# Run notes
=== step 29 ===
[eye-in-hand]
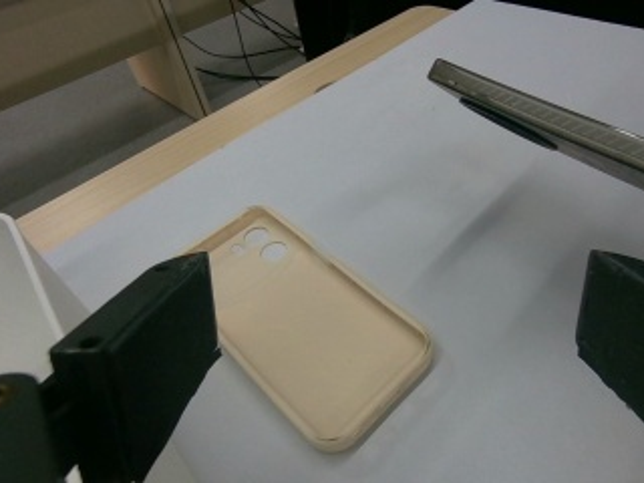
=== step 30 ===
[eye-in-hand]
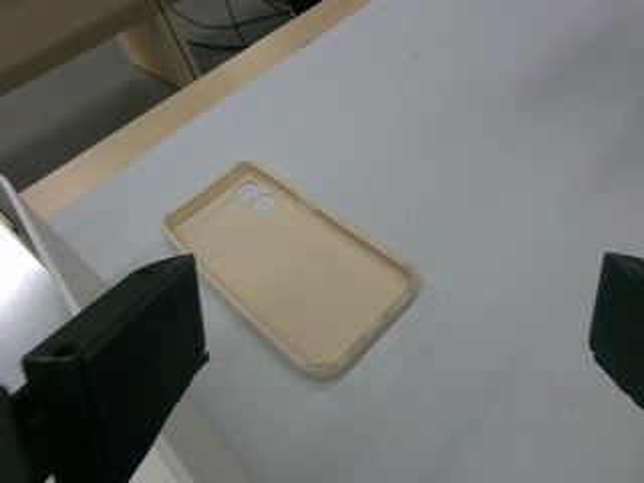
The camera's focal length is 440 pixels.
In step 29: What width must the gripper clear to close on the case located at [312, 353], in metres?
The case located at [312, 353]: about 0.082 meters.
